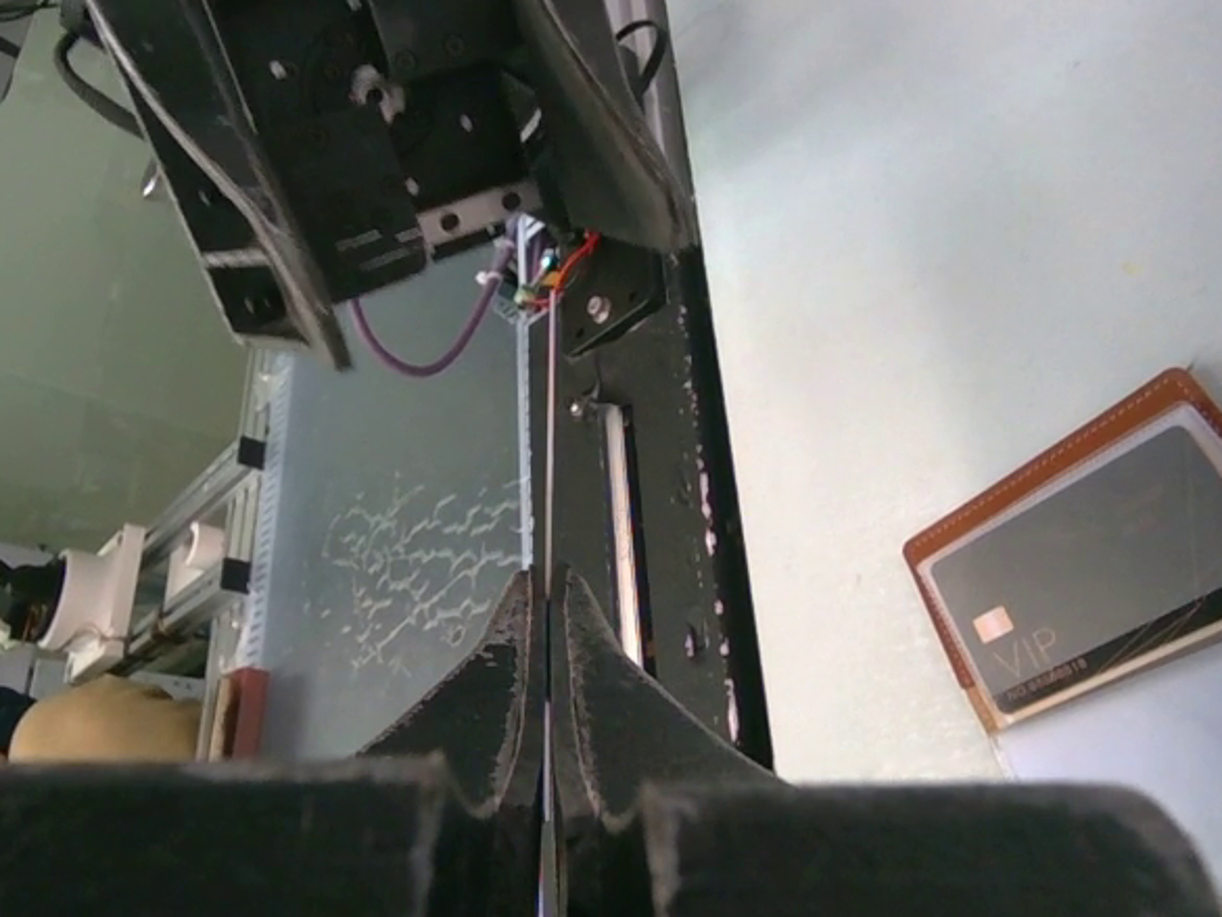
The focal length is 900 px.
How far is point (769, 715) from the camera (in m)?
0.348
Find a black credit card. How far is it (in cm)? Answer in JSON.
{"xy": [1139, 556], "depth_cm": 25.5}
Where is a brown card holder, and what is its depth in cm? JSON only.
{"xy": [1168, 393], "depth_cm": 26.4}
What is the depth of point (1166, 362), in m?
0.274
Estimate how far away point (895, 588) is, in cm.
32.3
